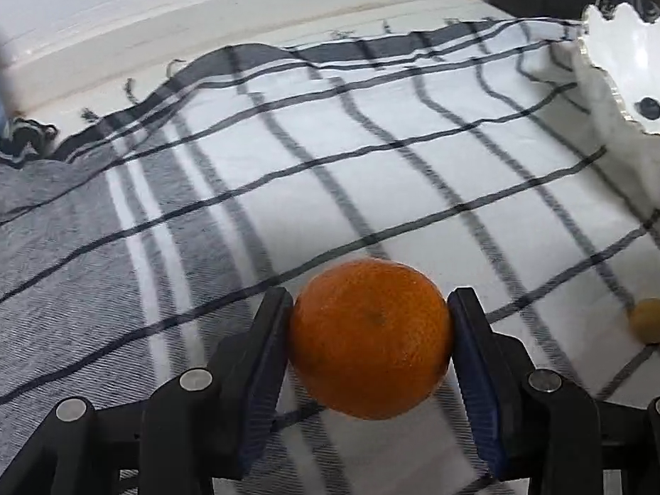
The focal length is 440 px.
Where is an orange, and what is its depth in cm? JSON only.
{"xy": [372, 328], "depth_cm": 9.8}
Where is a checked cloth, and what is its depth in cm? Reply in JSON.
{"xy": [447, 151], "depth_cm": 26.7}
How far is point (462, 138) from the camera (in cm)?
27.6
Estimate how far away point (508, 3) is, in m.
0.440
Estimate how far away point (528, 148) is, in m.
0.274
